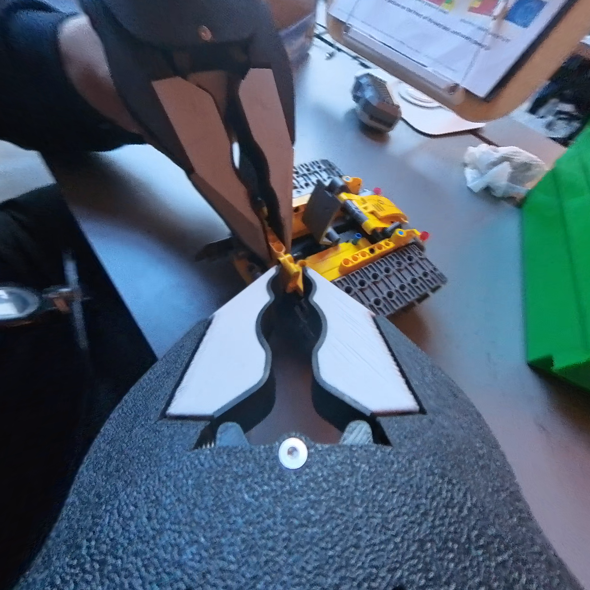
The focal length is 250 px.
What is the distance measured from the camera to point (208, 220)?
0.237 meters

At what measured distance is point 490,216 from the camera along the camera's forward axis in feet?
1.036

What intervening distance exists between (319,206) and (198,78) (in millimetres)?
93

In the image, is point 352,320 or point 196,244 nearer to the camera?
point 352,320

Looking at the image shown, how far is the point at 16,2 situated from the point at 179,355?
0.278m

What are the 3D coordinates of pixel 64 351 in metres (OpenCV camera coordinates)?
(-0.195, 0.048, 0.210)

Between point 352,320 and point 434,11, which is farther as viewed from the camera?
point 434,11

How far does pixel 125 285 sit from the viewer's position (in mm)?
189

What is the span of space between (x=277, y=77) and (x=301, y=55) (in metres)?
0.450

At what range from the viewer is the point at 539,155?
435mm

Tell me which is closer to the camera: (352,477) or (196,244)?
(352,477)

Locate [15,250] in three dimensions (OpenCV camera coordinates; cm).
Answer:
(-30.1, -4.8, 26.7)

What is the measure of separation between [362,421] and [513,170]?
43.5cm

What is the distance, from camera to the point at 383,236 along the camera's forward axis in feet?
0.600

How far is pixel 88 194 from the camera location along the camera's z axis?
0.228 meters

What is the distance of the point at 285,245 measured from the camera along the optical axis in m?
0.157

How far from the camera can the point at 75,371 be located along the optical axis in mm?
216

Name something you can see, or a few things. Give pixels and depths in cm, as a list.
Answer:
- monitor [447, 41]: 32.2 cm
- dozer [367, 236]: 18.7 cm
- green bin [562, 271]: 21.8 cm
